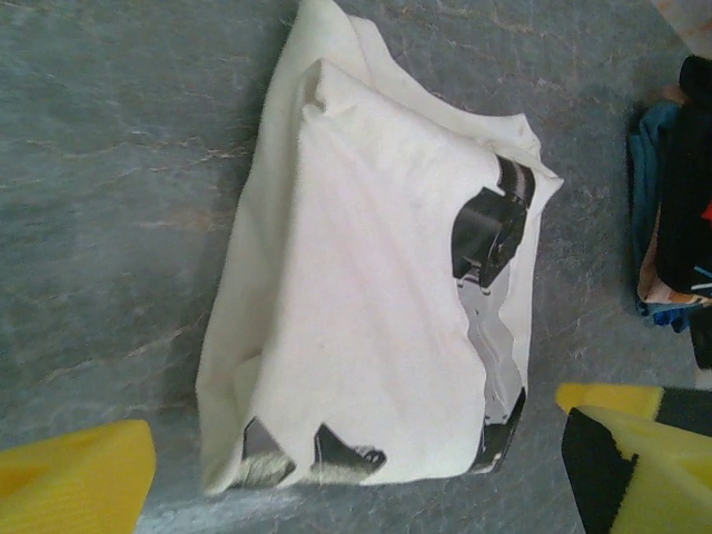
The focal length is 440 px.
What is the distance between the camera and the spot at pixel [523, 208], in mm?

258 mm from the camera.

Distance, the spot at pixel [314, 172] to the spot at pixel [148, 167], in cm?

Roughly 7 cm in a straight line.

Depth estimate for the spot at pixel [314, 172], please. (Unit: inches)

Maybe 7 in.

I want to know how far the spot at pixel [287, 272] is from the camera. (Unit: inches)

Somewhere near 7 in.

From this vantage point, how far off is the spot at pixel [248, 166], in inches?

Close to 8 in.

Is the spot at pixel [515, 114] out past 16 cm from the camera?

yes

